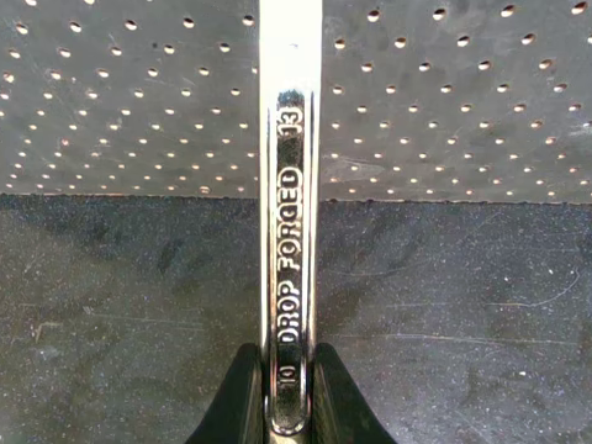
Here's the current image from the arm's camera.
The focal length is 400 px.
The pegboard at 482,99 is at a depth of 200 mm.
The point at 65,421 is at a depth of 239 mm.
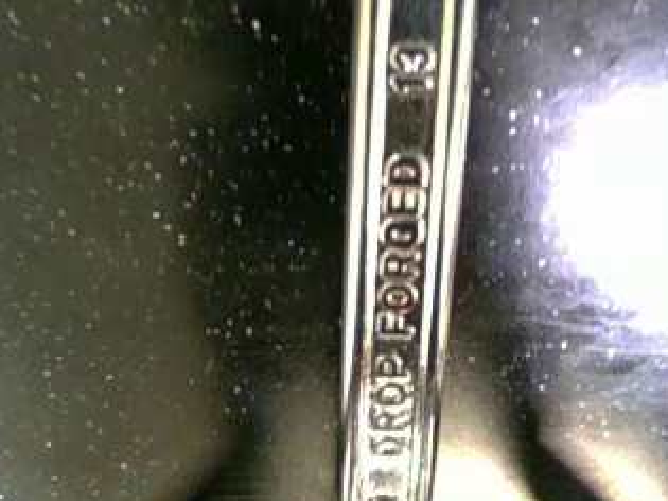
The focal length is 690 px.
The wrench at 401,230 is at a depth of 83 mm.
The point at 429,187 is at a depth of 81 mm.
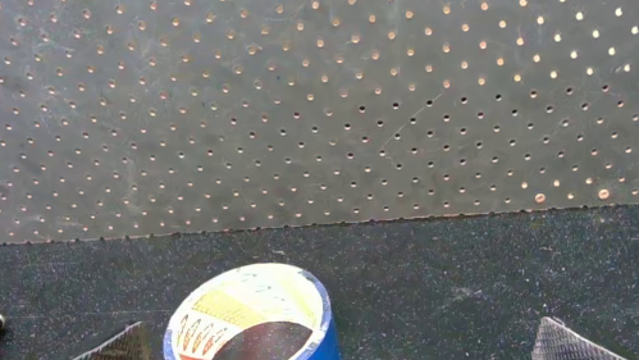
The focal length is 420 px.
The blue tape roll at 256,340 is at a depth of 275 mm.
The point at 104,86 is at a depth of 342 mm.
